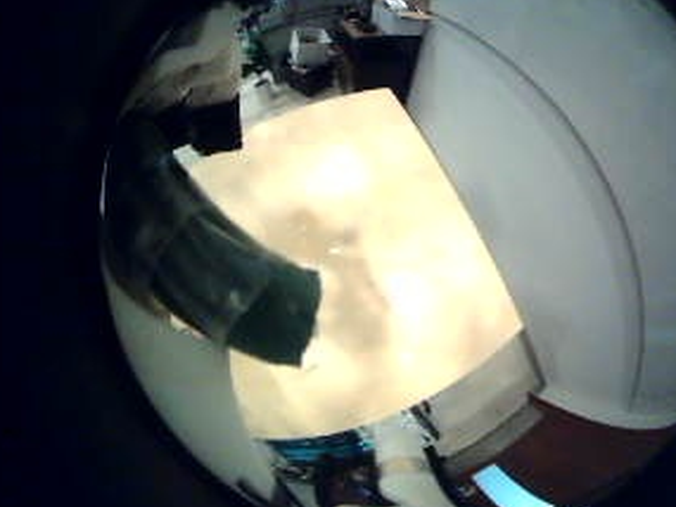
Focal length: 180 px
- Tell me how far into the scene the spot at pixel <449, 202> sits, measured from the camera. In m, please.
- Approximately 0.313 meters
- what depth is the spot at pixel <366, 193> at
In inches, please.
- Approximately 13.8 inches
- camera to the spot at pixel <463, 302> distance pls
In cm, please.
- Approximately 28.3 centimeters
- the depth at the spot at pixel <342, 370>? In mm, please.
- Approximately 317 millimeters
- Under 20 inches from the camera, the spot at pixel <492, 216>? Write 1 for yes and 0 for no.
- 0
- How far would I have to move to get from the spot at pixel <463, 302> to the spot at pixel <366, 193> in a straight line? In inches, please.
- Approximately 11.7 inches
